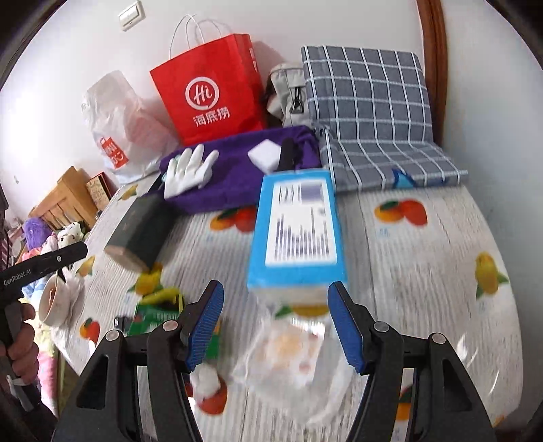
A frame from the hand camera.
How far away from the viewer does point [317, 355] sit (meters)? 0.18 meters from the camera.
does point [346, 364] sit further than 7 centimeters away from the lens yes
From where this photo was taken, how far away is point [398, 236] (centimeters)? Roughly 24 centimeters from the viewpoint.
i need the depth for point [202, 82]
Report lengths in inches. It's roughly 14 inches from the lens.
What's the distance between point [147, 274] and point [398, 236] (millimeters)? Just about 371 millimeters.
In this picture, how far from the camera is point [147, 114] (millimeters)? Close to 431 millimeters.
